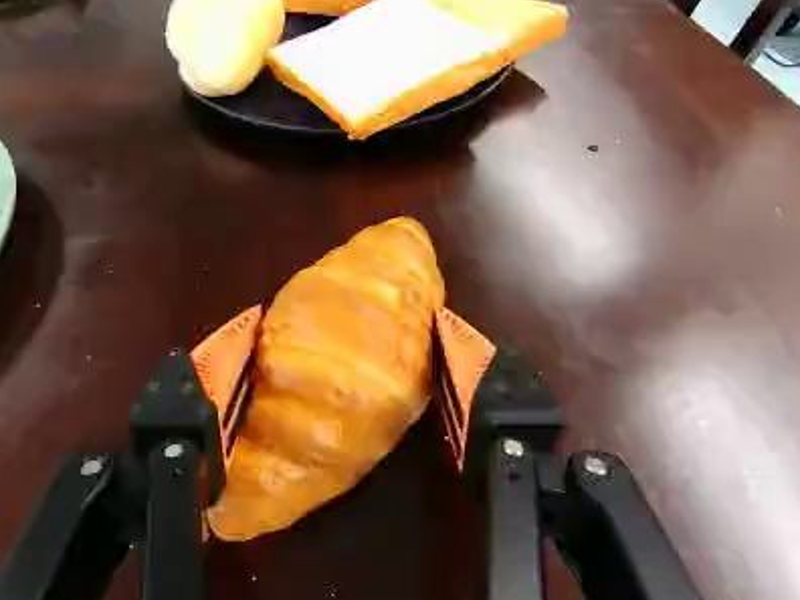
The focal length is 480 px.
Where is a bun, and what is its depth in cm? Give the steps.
Location: (227, 15)
Edge pixels: (166, 35), (279, 35)
Span in pixels = 279 - 166 = 113 px
True span ≈ 7.3 cm
Depth = focal length · true span / span in pixels = 480 · 7.3 / 113 = 31.0 cm
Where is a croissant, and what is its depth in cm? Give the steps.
Location: (344, 348)
Edge pixels: (301, 517), (385, 223)
Span in pixels = √((385 - 301)² + (517 - 223)²) = 306 px
True span ≈ 11.0 cm
Depth = focal length · true span / span in pixels = 480 · 11.0 / 306 = 17.3 cm
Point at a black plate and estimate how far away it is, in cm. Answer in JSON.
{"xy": [267, 106], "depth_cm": 30.8}
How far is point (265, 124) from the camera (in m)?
0.283
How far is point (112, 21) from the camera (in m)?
0.413
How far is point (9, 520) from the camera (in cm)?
16.5
